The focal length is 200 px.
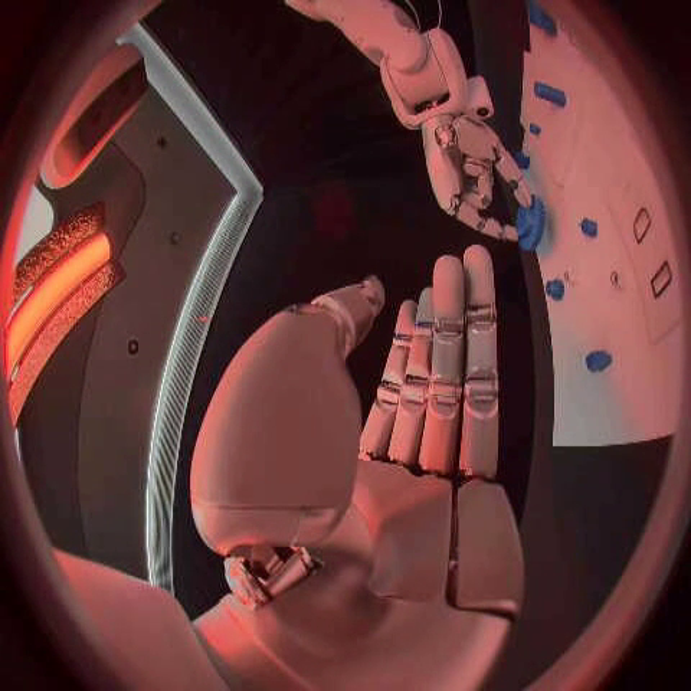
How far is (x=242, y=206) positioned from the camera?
4.525 ft

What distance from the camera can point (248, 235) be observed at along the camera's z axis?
4.468 feet

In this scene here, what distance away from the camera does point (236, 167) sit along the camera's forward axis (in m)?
1.338

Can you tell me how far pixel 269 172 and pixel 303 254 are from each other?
109.5 centimetres

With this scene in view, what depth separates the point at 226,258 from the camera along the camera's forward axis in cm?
124.2

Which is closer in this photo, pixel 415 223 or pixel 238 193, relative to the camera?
pixel 415 223

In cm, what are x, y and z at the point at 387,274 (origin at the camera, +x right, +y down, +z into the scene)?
(16.3, -23.5, 77.5)

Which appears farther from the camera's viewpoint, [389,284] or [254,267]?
[254,267]

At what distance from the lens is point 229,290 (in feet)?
3.930

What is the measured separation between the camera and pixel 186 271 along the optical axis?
100.1cm

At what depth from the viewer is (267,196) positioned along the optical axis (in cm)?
147.5

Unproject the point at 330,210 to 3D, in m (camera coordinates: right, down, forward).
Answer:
(-0.104, -0.627, 1.037)

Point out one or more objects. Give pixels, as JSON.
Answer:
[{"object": "gear", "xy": [530, 222]}]

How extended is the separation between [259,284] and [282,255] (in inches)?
7.62

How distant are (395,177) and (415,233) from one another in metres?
0.377

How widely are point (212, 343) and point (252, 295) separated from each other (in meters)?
0.379

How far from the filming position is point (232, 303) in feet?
3.720
